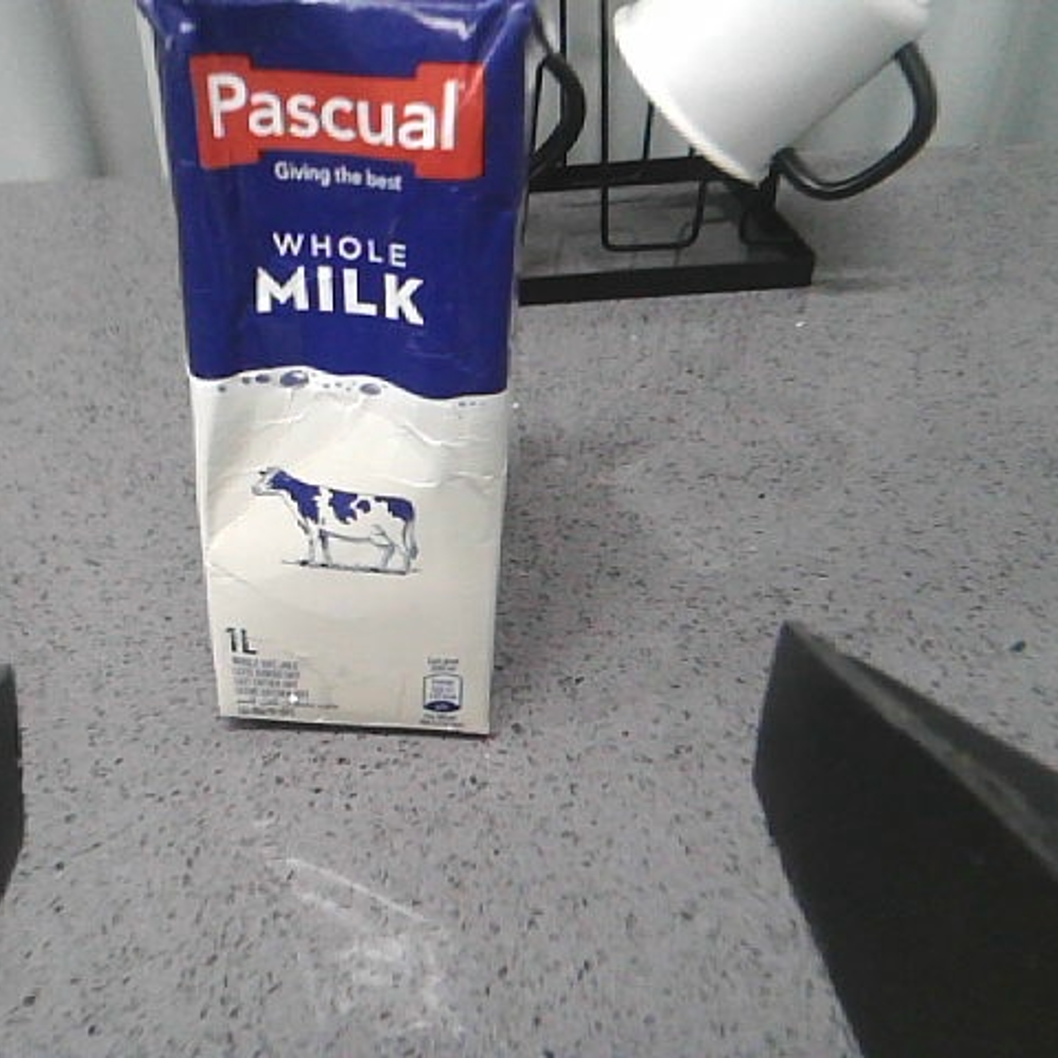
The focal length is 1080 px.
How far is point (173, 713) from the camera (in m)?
0.309
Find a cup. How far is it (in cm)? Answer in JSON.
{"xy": [743, 76], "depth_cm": 41.8}
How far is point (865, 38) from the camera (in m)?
0.404
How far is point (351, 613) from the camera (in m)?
0.268
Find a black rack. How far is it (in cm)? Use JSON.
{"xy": [732, 243], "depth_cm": 52.6}
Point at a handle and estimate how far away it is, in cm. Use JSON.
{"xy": [909, 60], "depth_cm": 41.6}
